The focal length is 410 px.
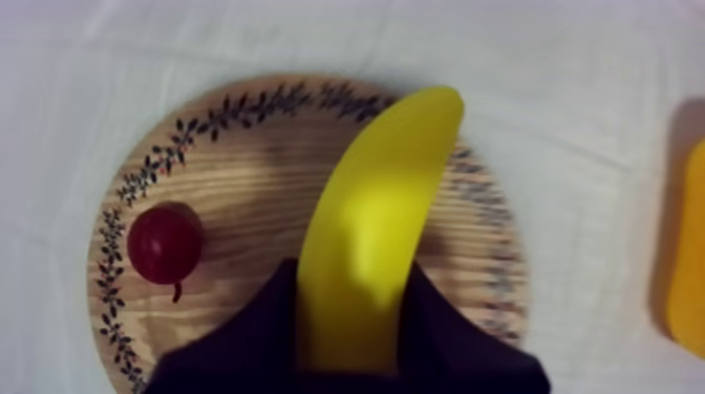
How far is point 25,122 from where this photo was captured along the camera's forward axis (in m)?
0.247

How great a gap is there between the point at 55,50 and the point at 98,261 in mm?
180

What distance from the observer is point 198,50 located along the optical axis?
0.255 metres

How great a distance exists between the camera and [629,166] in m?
0.272

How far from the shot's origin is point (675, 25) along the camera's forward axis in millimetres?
280

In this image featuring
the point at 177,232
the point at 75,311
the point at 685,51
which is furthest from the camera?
the point at 685,51

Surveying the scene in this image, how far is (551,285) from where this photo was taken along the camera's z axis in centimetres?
26.6

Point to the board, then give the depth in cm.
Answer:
(242,168), 25.2 cm

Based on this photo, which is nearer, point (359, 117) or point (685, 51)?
point (359, 117)

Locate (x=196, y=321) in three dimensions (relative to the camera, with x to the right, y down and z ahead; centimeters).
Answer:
(-11.4, 8.4, 25.2)

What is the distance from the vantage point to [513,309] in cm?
25.2

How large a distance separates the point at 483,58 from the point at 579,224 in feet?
0.456

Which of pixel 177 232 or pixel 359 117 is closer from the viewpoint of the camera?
pixel 177 232

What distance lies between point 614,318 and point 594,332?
0.022 metres

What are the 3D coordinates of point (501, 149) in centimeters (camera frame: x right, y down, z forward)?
(9.3, -3.3, 26.5)

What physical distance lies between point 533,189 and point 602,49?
0.136 metres

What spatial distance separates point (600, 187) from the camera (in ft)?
0.886

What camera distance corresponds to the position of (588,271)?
26.8 centimetres

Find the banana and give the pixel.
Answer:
(368, 231)
